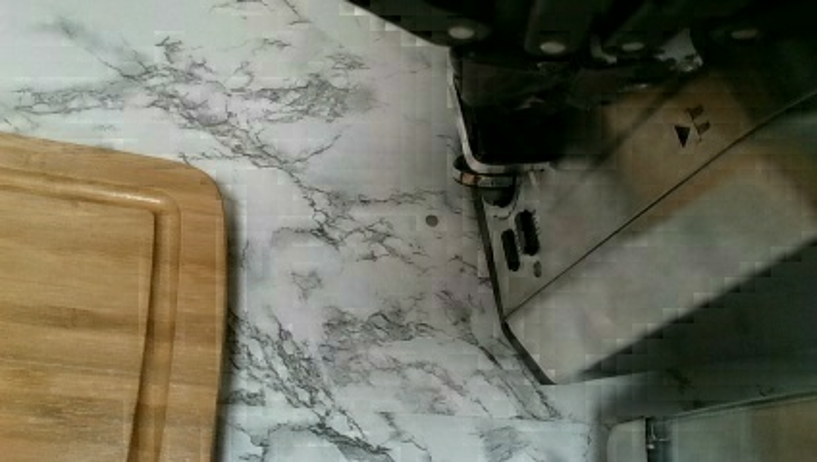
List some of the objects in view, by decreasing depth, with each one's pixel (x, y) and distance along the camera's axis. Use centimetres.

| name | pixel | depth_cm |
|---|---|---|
| wooden cutting board | [112, 264] | 21.8 |
| silver metal appliance | [775, 428] | 15.6 |

